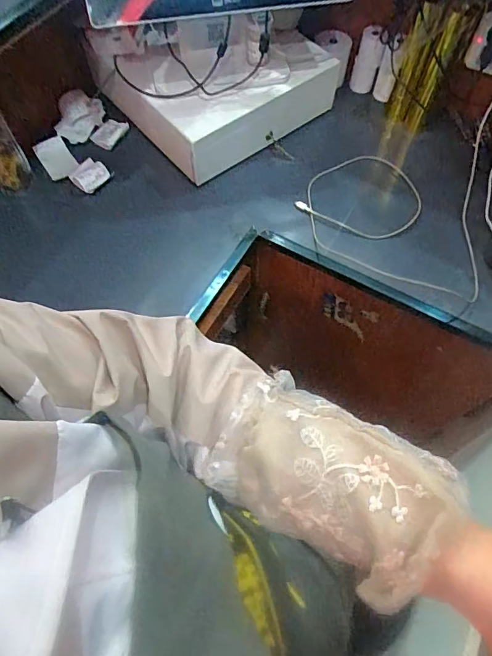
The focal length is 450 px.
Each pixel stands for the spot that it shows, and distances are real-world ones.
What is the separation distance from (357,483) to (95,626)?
152mm

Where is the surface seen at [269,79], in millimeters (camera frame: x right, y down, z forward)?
(40, -432, 783)

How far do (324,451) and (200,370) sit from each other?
0.10 meters

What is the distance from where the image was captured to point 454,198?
0.94m

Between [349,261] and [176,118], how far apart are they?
1.217ft

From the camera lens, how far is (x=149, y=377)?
30.8cm

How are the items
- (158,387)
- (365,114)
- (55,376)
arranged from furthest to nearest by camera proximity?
(365,114), (158,387), (55,376)

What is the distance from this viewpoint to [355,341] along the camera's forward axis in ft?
3.07

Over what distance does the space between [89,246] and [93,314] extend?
58.9cm

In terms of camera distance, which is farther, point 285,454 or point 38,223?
point 38,223

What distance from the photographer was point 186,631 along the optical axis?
0.755 feet

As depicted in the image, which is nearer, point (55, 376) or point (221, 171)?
point (55, 376)

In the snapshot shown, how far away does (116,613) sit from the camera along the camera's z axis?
20.1 centimetres

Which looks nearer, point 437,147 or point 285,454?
point 285,454

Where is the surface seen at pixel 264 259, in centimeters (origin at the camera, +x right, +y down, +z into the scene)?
(3.4, -13.0, 85.3)

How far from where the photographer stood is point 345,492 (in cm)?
26.5

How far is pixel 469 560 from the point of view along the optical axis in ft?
0.83

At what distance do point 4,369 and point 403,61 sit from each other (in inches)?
32.29

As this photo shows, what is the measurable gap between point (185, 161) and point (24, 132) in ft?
1.03

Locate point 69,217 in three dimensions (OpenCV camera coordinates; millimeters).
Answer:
(-326, -203, 829)

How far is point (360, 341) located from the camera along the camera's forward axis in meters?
0.93

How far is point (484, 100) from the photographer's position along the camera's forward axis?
2.743ft

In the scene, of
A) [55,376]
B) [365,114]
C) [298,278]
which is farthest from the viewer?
[365,114]
